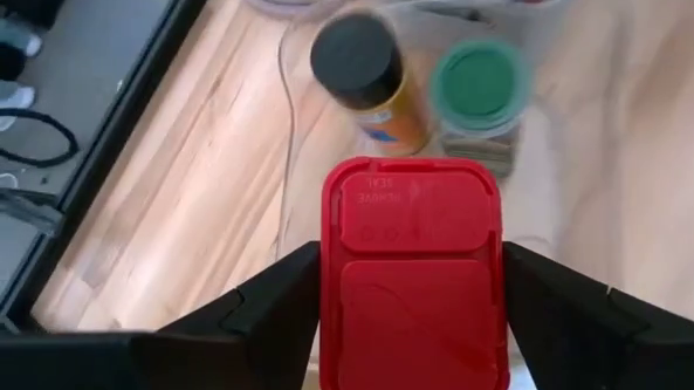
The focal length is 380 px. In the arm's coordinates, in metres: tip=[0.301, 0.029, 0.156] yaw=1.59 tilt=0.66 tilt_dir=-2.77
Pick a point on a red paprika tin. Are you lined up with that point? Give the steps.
Red paprika tin: at (411, 274)
Where the gripper would land if it went straight down: (412, 261)
Error right in the image ≈ 0.002 m
Error up in the image ≈ -0.005 m
Image right, in the arm's axes = (cos(yaw), sin(yaw)) = (cos(1.59), sin(1.59)) = (-0.019, 1.000)
Image up, in the arm's axes = (-sin(yaw), cos(yaw)) = (-1.000, -0.019)
Move = error right × image right + error up × image up = 0.002 × (-0.019, 1.000) + (-0.005) × (-1.000, -0.019) = (0.005, 0.002) m
New position = tip + move = (0.301, 0.029) + (0.005, 0.002) = (0.306, 0.031) m
Distance to move = √(0.005² + 0.002²) = 0.005 m
Lined up (within 0.02 m)? 0.005 < 0.02, so yes
